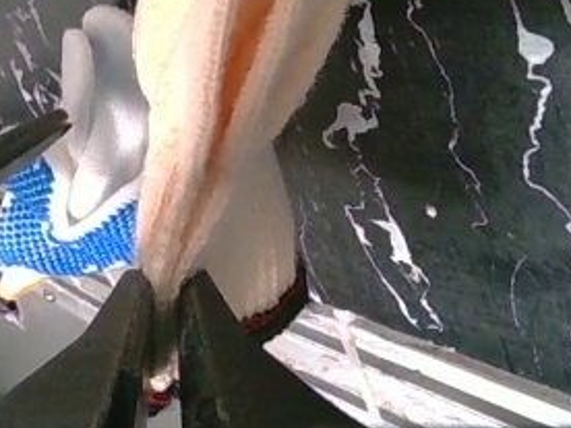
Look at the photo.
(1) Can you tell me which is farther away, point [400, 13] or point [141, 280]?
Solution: Point [400, 13]
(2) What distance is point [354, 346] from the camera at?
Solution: 28.0 centimeters
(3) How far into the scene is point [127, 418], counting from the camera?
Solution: 7.8 centimeters
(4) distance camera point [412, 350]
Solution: 25.6 centimeters
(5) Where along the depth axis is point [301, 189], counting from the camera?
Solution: 24.1 centimeters
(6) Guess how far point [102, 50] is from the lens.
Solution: 24.4 centimeters
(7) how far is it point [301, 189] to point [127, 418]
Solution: 16.6 centimeters
